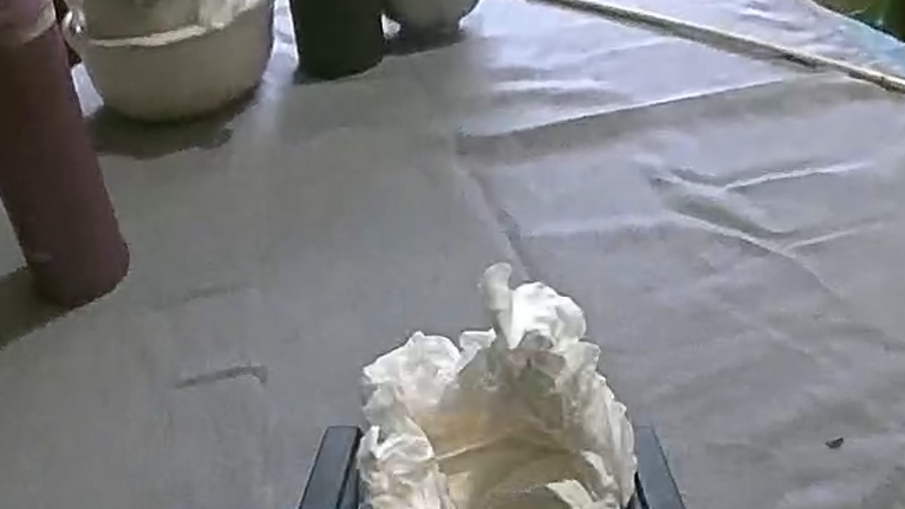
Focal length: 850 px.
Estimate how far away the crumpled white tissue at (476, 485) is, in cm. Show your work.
Physical size ≈ 3.3 cm
Edges: (366, 485), (632, 485)
Size in pixels = 632 - 366 = 266 px
Distance = focal length × physical size / size in pixels = 850 × 3.3 / 266 = 10.5 cm
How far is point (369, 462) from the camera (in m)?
0.10
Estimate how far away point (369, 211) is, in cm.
52.7
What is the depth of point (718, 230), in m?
0.50
